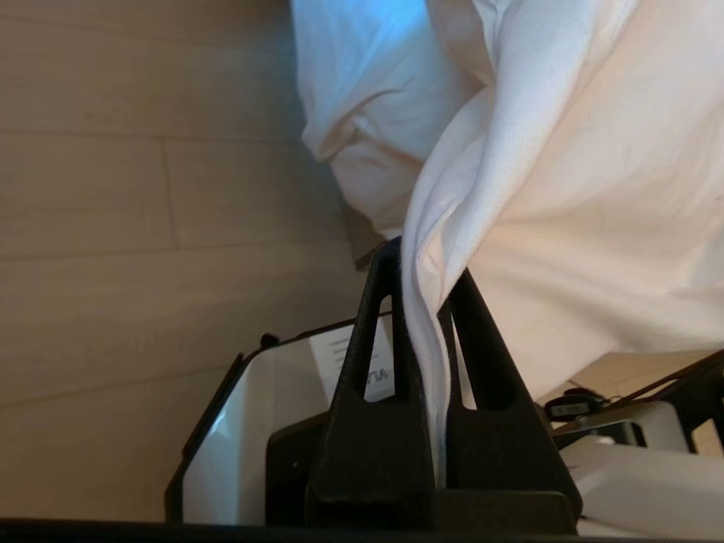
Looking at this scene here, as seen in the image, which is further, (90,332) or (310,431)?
(90,332)

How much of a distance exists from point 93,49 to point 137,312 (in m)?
0.435

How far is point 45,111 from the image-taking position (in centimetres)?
74.6

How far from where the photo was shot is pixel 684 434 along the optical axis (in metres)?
0.434

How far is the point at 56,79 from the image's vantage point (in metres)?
0.762

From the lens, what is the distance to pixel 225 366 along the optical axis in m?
0.772

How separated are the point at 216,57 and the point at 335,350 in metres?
0.612

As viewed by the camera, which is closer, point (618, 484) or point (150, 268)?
point (618, 484)

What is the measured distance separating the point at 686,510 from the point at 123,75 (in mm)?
913

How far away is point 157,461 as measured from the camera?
0.701 meters

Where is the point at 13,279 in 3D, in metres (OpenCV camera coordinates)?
(-0.481, 0.011, 0.680)

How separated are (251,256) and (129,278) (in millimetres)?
191

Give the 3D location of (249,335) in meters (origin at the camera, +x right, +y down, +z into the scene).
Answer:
(-0.183, 0.104, 0.799)

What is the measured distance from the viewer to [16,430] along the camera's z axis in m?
0.643

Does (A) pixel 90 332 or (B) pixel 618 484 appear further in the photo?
(A) pixel 90 332

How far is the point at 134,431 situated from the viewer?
2.294 ft

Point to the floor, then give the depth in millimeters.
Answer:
[75,226], 729 millimeters

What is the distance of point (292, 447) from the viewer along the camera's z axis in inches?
21.29
